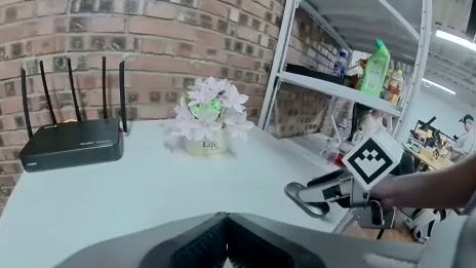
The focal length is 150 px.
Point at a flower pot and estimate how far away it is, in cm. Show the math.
Position in the image: (197, 148)
Opposite edges: (187, 150), (229, 139)
Apparent size = sqrt((229 - 187)**2 + (150 - 139)**2) = 43 px
Real size ~ 12.1 cm
Distance from the camera = focal length * real size / apparent size = 150 * 12.1 / 43 = 42.2 cm
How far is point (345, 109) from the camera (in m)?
1.547
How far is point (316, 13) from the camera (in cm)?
67.4
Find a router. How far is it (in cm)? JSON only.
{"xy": [81, 142], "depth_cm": 28.2}
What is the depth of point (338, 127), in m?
1.139
